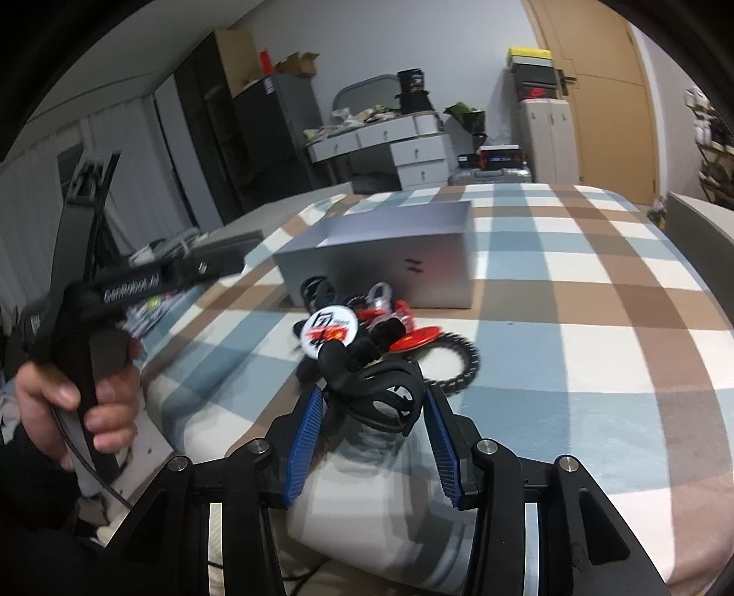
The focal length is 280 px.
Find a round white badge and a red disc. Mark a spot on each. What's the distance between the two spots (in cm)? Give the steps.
Round white badge: pixel (335, 321), depth ≈ 19.8 cm
Red disc: pixel (421, 336), depth ≈ 17.8 cm
Gap in the image plane ≈ 5.8 cm
Depth gap = 19.8 - 17.8 = 2.0 cm
Total distance = √(gap in the image plane² + depth gap²) = √(5.8² + 2.0²) = 6.1 cm
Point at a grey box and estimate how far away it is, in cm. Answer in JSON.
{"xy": [416, 249], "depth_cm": 20.4}
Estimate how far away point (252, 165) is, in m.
1.99
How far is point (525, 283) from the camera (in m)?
0.23
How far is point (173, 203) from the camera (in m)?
2.52
